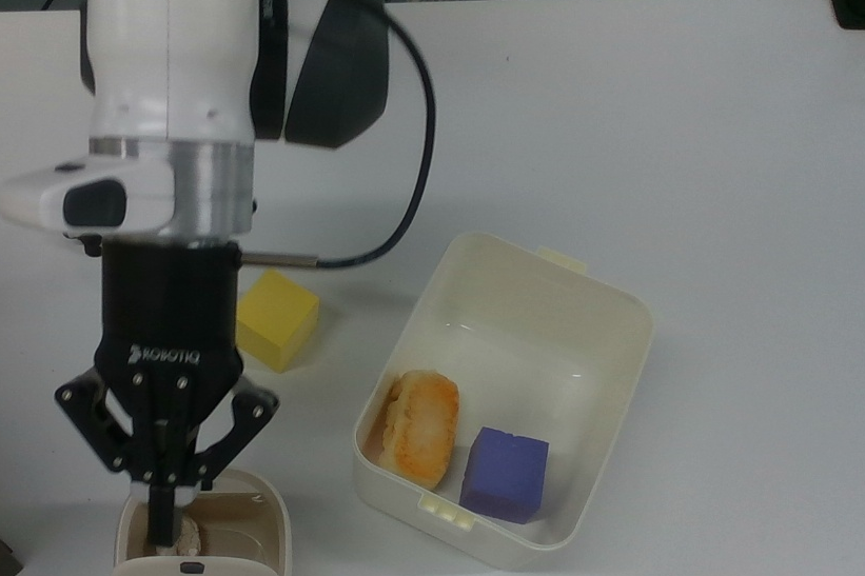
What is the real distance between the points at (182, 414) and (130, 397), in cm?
3.1
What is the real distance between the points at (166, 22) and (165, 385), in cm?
19.0
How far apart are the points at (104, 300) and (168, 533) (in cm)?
13.9
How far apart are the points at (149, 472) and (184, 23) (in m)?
0.242
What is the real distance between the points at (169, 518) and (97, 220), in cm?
18.1
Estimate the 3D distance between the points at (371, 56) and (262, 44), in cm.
6.4
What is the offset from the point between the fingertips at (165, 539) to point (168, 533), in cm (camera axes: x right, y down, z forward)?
0.3, -0.6, -1.3
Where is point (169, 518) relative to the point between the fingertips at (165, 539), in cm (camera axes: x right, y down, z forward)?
0.4, -1.5, -1.5
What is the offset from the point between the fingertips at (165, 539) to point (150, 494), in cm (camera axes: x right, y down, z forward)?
-0.7, -2.8, -1.2
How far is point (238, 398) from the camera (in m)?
0.523
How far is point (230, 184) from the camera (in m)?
0.481
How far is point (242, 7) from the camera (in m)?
0.467
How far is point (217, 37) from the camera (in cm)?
45.9
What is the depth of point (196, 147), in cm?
46.5
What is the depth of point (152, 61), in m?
0.456
